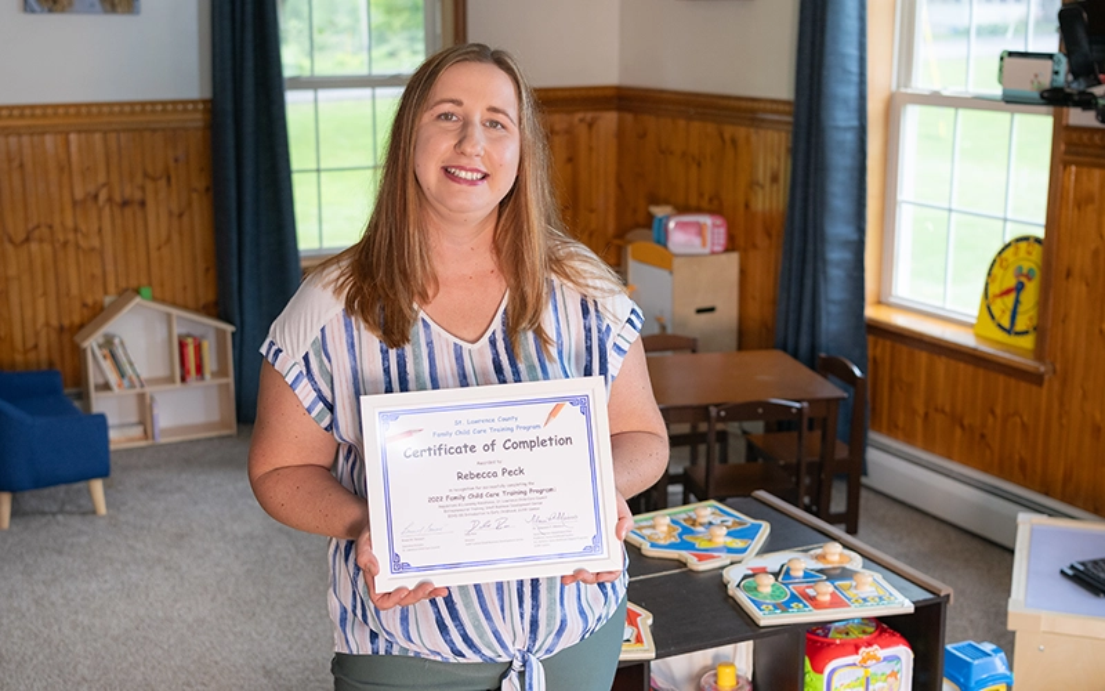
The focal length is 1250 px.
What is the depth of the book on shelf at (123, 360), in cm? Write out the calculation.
Opposite edges: (108, 333), (135, 387)
Physical span ≈ 28.1 cm
Span in the image = sqrt((135 - 108)^2 + (387 - 333)^2) = 60 px
Depth = focal length * physical span / span in the image = 1250 * 28.1 / 60 = 585.4 cm
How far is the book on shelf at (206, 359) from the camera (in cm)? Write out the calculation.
Opposite edges: (204, 338), (207, 379)
Physical span ≈ 19.8 cm
Span in the image = sqrt((207 - 204)^2 + (379 - 338)^2) = 41 px
Depth = focal length * physical span / span in the image = 1250 * 19.8 / 41 = 603.7 cm
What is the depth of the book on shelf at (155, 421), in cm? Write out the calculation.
Opposite edges: (153, 394), (156, 442)
Physical span ≈ 22.8 cm
Span in the image = sqrt((156 - 153)^2 + (442 - 394)^2) = 48 px
Depth = focal length * physical span / span in the image = 1250 * 22.8 / 48 = 593.8 cm
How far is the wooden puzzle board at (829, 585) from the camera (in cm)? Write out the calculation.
Opposite edges: (722, 571), (913, 611)
Physical span ≈ 40.1 cm
Span in the image = sqrt((913 - 722)^2 + (611 - 571)^2) = 195 px
Depth = focal length * physical span / span in the image = 1250 * 40.1 / 195 = 257.1 cm
